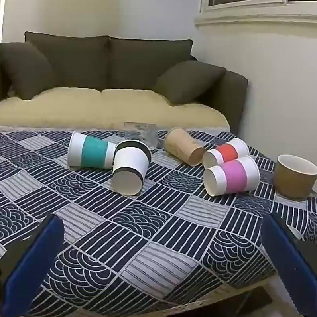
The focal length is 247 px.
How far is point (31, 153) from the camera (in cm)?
52.3
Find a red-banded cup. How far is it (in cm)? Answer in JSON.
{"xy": [226, 153], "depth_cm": 52.9}
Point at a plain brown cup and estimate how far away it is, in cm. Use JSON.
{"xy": [185, 147], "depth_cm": 55.8}
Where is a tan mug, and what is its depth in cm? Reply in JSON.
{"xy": [296, 176], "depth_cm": 44.5}
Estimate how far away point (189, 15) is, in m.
1.60
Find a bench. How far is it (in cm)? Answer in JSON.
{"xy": [91, 240], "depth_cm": 31.1}
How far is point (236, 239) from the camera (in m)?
0.34
